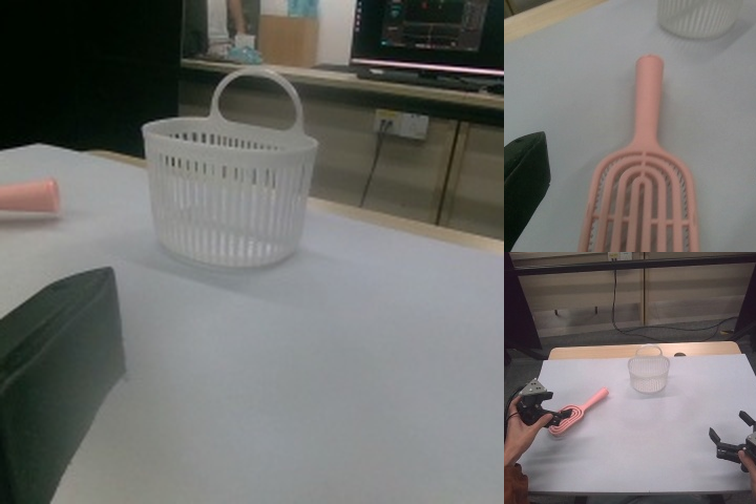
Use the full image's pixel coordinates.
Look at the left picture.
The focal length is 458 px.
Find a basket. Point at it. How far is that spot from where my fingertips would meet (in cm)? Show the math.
Where the fingertips would meet: at (337, 277), depth ≈ 11.2 cm
Basket: at (230, 190), depth ≈ 32.0 cm
Ahead = object depth - fingertip depth = 32.0 - 11.2 = 20.8 cm
Right of the fingertips ≈ -5.9 cm
Down from the fingertips ≈ -4.9 cm
Distance = √(ahead² + right² + down²) = √(20.8² + (-5.9)² + (-4.9)²) = 22.2 cm
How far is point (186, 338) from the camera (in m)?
0.267
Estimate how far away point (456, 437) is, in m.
0.214
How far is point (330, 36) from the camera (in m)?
2.106
